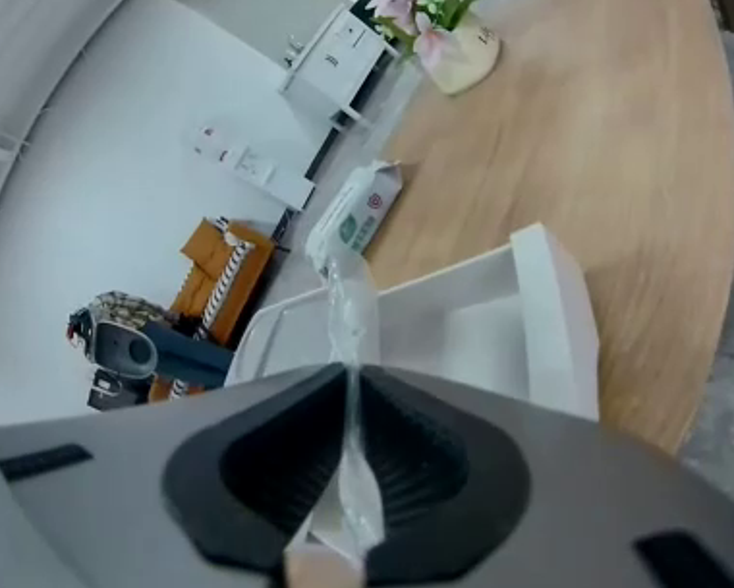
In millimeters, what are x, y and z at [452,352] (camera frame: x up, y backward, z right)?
(-45, -217, 63)

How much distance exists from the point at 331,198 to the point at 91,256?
94.73 inches

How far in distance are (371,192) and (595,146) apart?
266 mm

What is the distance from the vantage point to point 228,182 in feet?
8.510

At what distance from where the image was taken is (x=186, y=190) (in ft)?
7.952

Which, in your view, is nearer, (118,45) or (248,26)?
(118,45)

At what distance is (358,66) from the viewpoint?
237.7cm

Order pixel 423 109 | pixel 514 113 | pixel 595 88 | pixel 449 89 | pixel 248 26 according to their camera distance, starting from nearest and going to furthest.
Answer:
pixel 595 88
pixel 514 113
pixel 449 89
pixel 423 109
pixel 248 26

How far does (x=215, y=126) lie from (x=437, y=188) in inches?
117.71

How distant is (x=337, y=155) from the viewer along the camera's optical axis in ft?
8.586

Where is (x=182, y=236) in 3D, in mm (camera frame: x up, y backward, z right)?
(493, -2538, -1817)

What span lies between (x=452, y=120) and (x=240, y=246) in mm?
2290

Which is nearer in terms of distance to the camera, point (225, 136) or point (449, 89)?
point (449, 89)

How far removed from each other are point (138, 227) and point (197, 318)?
3.472ft

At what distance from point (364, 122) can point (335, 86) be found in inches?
20.48

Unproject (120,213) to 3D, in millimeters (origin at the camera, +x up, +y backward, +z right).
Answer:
(643, -2186, -2344)

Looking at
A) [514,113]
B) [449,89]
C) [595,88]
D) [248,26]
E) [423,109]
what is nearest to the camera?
[595,88]

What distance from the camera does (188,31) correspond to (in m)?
1.896

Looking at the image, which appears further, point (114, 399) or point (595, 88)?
point (114, 399)

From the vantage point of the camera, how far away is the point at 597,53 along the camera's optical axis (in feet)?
0.576

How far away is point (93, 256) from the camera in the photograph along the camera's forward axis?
2164 millimetres

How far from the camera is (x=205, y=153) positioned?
2273mm

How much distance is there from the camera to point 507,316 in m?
0.191
